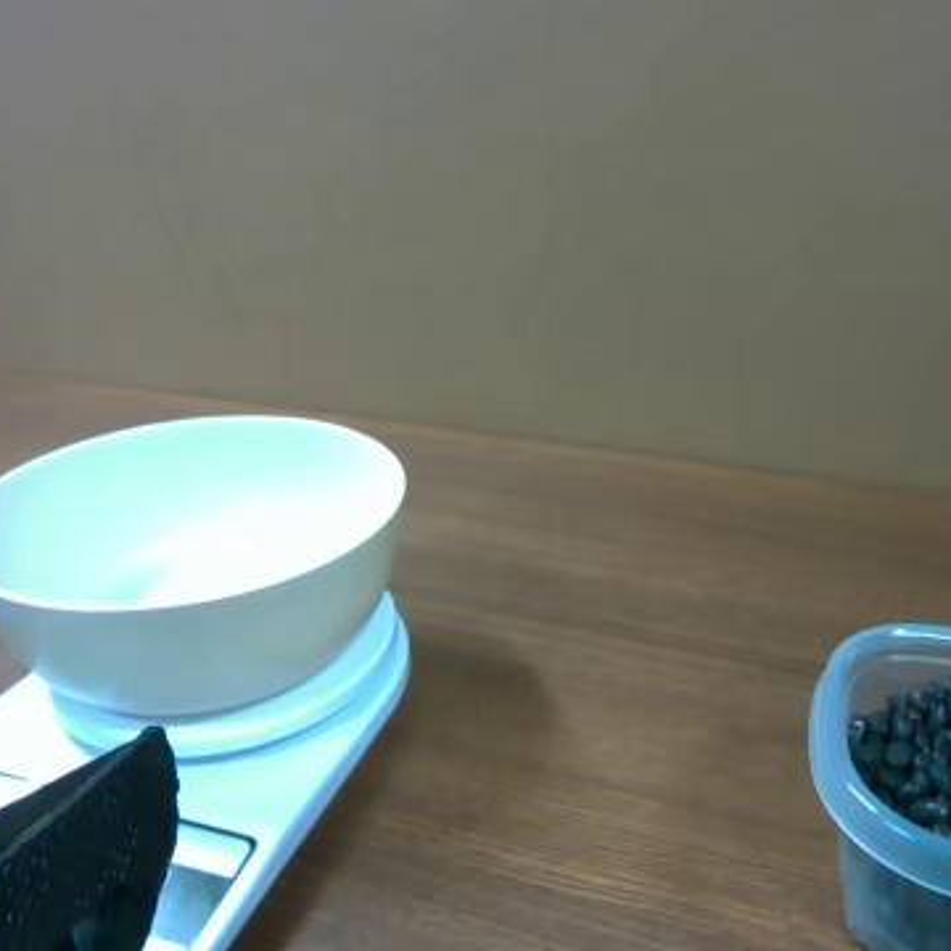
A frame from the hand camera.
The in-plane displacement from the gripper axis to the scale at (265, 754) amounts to 0.125 m to the left and 0.159 m down.
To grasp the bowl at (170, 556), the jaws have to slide left.
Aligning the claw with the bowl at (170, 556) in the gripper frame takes 0.202 m to the left and 0.132 m down.
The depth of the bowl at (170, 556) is 0.404 m.
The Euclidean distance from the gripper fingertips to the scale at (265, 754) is 0.269 m.
